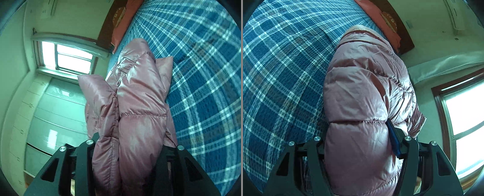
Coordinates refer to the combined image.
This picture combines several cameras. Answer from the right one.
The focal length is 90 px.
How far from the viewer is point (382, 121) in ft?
0.32

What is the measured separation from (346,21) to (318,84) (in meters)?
0.28

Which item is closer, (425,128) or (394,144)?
(394,144)

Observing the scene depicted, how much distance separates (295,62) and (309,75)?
0.03 meters

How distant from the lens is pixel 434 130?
0.66 meters

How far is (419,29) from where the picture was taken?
1140 mm

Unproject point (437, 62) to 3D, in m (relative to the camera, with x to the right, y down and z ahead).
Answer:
(0.726, -0.349, 0.645)

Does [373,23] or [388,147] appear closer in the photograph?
[388,147]

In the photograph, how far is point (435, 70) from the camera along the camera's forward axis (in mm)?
686

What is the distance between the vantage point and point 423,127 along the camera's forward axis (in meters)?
0.74

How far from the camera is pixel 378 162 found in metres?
0.07

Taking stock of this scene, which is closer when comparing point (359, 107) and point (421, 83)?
point (359, 107)

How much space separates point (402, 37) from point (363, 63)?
1706mm

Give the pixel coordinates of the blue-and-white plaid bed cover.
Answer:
(280, 68)

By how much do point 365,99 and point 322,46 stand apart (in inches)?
5.42

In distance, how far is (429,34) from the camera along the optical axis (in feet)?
3.80

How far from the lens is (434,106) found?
0.77 metres

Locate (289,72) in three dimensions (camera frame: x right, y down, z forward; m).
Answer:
(-0.095, -0.033, 0.087)
